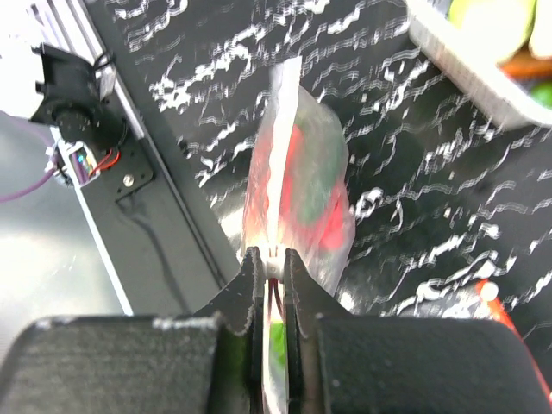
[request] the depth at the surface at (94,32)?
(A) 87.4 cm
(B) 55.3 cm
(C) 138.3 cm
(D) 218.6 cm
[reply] B
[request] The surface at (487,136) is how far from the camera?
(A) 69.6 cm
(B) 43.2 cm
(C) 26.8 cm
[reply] B
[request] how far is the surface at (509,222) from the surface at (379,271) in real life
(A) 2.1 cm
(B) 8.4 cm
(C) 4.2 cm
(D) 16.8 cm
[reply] D
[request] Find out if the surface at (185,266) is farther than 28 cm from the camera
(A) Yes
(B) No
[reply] A
